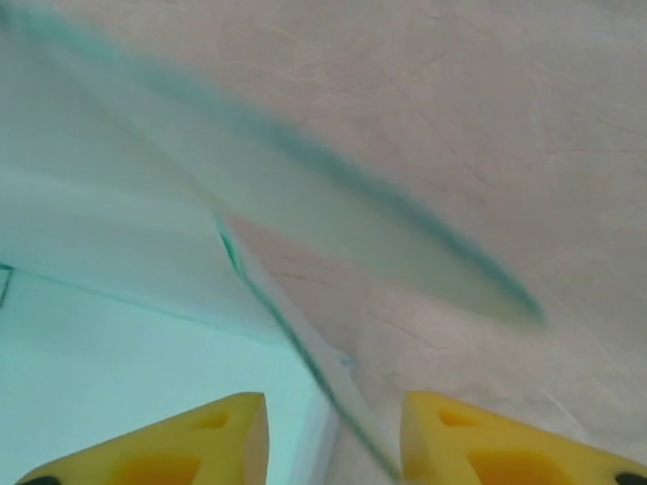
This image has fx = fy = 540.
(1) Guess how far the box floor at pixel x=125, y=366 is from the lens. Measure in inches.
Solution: The distance from the camera to the box floor at pixel x=125, y=366 comes out to 8.4 in.
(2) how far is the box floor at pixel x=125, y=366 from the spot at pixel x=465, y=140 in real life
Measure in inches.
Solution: A string stretched from the spot at pixel x=465, y=140 to the box floor at pixel x=125, y=366 would measure 6.2 in.
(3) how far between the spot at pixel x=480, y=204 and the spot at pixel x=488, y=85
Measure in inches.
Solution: Measured point to point, the spot at pixel x=480, y=204 and the spot at pixel x=488, y=85 are 1.9 in apart.
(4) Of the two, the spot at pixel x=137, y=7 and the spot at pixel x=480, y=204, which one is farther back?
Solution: Of the spot at pixel x=137, y=7 and the spot at pixel x=480, y=204, the more remote from the camera is the spot at pixel x=137, y=7.
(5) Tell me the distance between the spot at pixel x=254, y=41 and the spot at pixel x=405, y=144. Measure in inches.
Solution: The Euclidean distance from the spot at pixel x=254, y=41 to the spot at pixel x=405, y=144 measures 3.3 in.
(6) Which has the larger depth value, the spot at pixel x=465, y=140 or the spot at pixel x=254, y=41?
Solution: Between the spot at pixel x=465, y=140 and the spot at pixel x=254, y=41, the more distant from the lens is the spot at pixel x=254, y=41.
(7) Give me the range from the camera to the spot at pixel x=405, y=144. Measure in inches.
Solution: The spot at pixel x=405, y=144 appears at a camera distance of 8.1 in.
